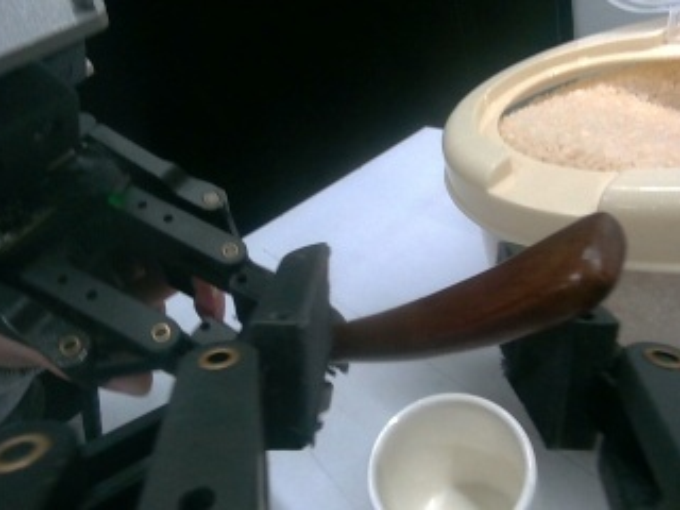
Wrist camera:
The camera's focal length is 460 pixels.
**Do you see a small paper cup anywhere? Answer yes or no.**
Yes

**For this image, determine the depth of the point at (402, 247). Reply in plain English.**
Around 42.5 cm.

